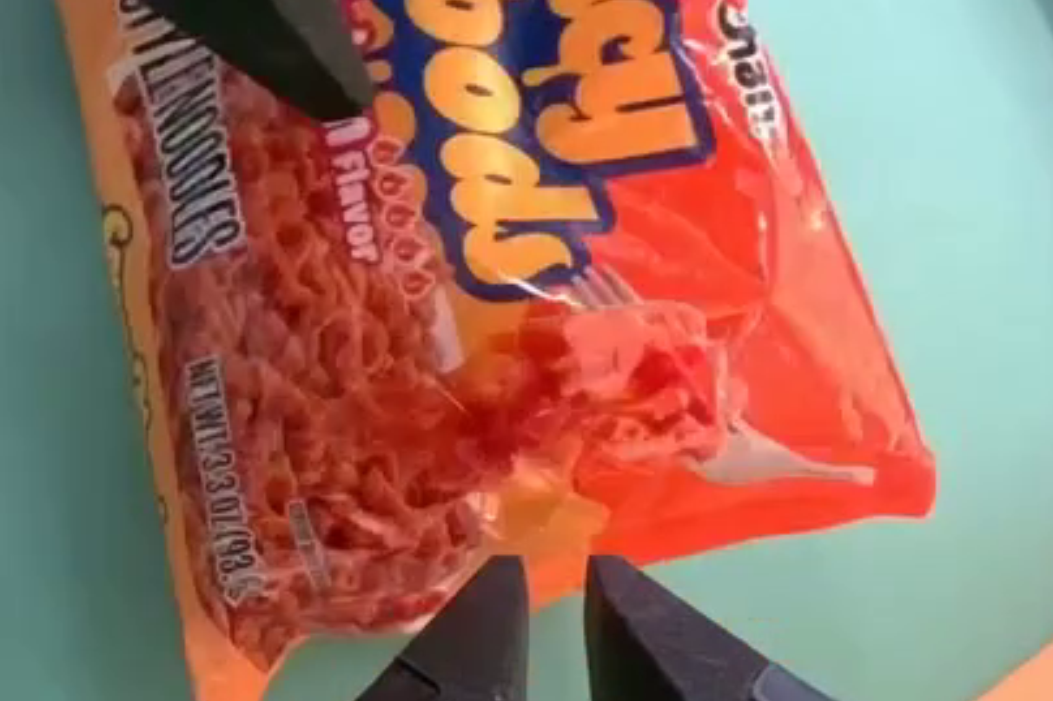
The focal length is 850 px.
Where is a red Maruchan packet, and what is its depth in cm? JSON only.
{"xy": [506, 340], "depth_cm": 11.5}
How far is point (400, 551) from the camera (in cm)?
12.3
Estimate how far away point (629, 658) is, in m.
0.083
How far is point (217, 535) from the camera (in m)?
0.120
